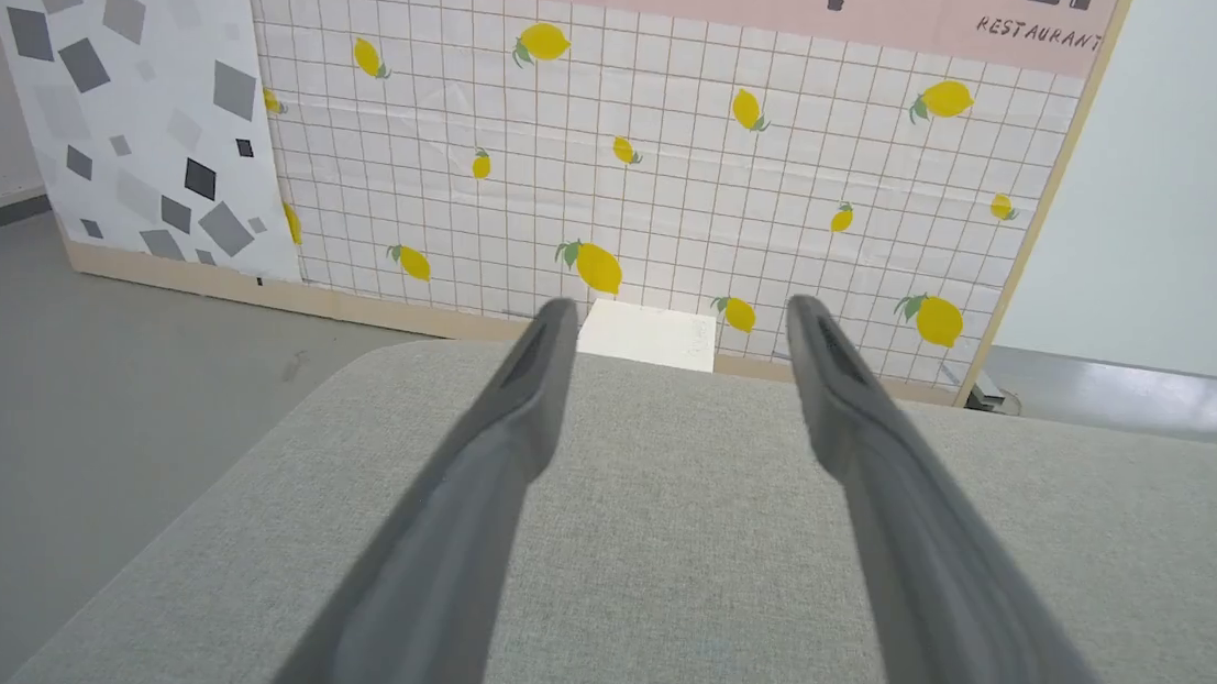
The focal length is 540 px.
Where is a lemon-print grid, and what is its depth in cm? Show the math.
Location: (708, 217)
Opposite edges: (280, 115), (1022, 235)
Span in pixels = √((1022 - 280)² + (235 - 115)²) = 752 px
Physical span ≈ 123.8 cm
Depth = focal length · physical span / span in pixels = 540 · 123.8 / 752 = 88.9 cm
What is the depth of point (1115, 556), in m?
0.300
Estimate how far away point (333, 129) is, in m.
0.891
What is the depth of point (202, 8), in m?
0.820
